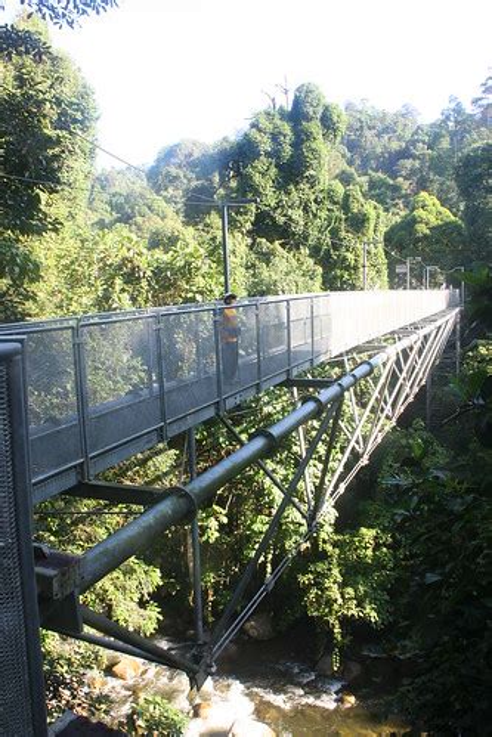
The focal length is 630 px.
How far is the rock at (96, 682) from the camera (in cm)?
909.0
